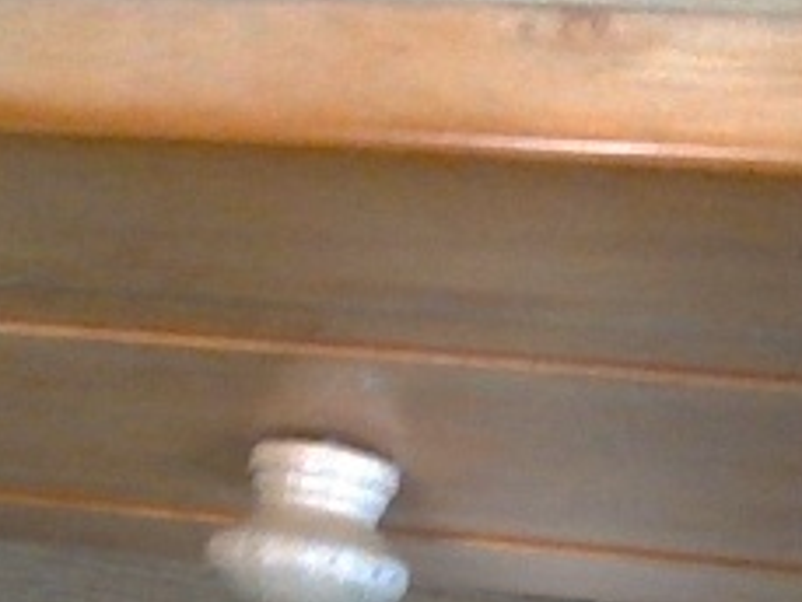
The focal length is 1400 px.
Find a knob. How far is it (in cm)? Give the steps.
Pixel: (306, 533)
Edges: (222, 530), (379, 530)
Apparent span = 379 - 222 = 157 px
Actual span: about 1.9 cm
Depth = focal length * actual span / apparent span = 1400 * 1.9 / 157 = 16.9 cm
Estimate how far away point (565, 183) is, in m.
0.106
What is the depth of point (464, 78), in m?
0.103
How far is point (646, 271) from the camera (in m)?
0.117
